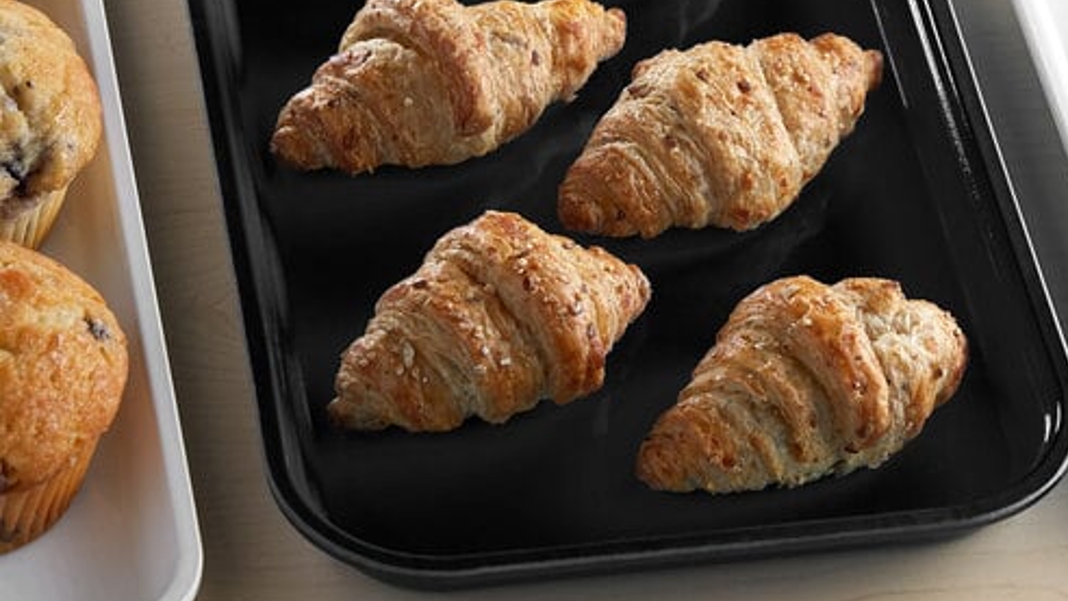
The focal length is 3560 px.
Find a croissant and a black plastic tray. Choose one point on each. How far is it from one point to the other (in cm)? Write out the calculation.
Croissant: pixel (441, 77), depth ≈ 104.3 cm
Black plastic tray: pixel (361, 235), depth ≈ 103.0 cm
Difference across the image ≈ 5.2 cm
Depth difference = 104.3 - 103.0 = 1.3 cm
Total distance = sqrt(difference across the image^2 + depth difference^2) = sqrt(5.2^2 + 1.3^2) = 5.4 cm
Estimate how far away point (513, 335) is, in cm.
99.3
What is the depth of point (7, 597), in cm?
93.8
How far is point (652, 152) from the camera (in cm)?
103.8
